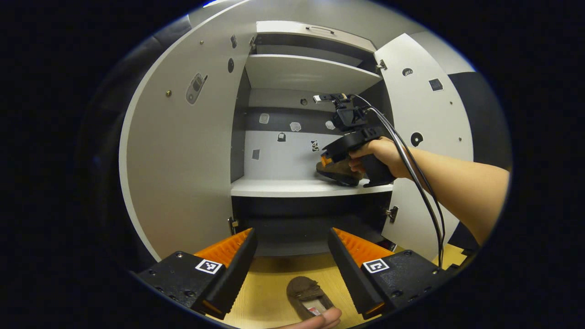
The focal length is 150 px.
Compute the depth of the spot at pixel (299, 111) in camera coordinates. About 564 millimeters from the camera.
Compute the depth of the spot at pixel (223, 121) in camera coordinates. About 243 millimeters from the camera.
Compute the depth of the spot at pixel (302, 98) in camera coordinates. About 559 millimeters from the camera.
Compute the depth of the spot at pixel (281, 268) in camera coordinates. About 373 millimeters from the camera.
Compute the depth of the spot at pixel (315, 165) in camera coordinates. About 598 millimeters from the camera.
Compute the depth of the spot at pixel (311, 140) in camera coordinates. About 583 millimeters from the camera.
